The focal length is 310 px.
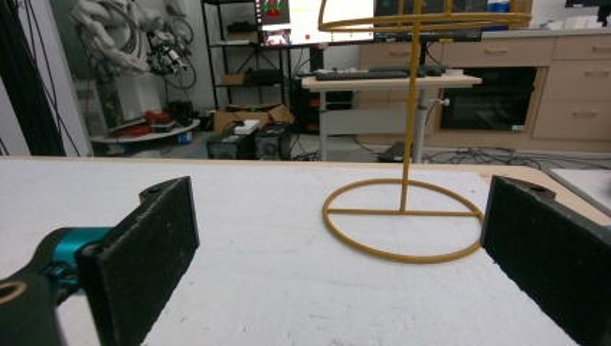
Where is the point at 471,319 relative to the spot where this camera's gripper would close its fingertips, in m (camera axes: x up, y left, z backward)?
(-0.086, -0.096, -0.083)

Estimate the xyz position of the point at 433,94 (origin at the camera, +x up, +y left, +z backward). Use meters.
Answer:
(0.601, -0.983, -2.404)

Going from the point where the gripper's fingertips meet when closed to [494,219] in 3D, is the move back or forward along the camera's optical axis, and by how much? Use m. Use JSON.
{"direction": "back", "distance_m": 0.024}

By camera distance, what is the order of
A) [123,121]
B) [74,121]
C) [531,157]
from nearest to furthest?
1. [74,121]
2. [531,157]
3. [123,121]

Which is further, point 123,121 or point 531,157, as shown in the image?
point 123,121

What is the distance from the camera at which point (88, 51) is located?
2410mm

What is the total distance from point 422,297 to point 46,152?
1.435 m

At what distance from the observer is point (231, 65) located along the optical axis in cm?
333.4

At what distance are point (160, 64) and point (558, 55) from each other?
3.075 meters

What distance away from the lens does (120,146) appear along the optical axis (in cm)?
267.1

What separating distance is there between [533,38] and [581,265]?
271.4cm

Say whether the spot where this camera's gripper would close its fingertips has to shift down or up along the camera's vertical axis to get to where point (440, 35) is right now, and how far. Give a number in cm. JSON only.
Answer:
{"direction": "up", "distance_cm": 72.0}

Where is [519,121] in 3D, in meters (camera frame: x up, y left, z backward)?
(0.385, -1.627, -2.363)

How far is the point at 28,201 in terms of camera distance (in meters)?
0.377

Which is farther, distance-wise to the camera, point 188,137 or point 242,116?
point 188,137

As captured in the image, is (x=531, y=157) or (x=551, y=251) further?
(x=531, y=157)

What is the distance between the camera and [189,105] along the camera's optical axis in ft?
10.531

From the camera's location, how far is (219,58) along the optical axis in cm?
330.4

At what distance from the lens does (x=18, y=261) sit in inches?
10.51

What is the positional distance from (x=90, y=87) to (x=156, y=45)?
0.657 meters

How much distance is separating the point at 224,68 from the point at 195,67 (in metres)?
0.297

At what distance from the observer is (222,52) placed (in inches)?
129.49

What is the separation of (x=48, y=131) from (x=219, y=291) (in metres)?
1.311

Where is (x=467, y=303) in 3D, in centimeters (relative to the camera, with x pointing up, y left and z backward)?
(-8.8, -10.8, -20.8)

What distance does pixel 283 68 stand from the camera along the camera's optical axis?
2.933 meters

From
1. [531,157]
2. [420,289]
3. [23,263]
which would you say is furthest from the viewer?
[531,157]

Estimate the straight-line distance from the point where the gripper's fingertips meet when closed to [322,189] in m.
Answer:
0.269
